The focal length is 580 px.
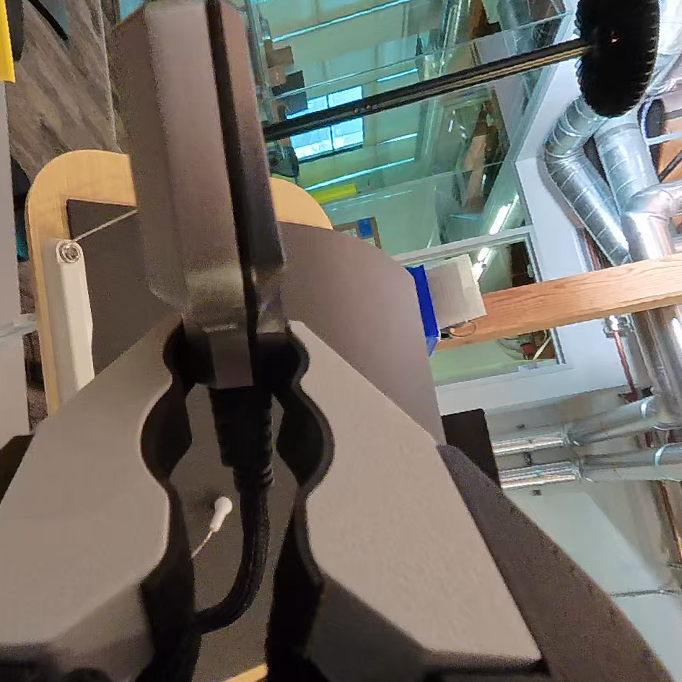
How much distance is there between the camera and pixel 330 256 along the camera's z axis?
460 millimetres

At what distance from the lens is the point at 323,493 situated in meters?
0.083

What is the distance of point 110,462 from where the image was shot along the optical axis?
82 mm

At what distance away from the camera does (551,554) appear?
0.080 m

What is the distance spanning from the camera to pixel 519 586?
0.074 meters
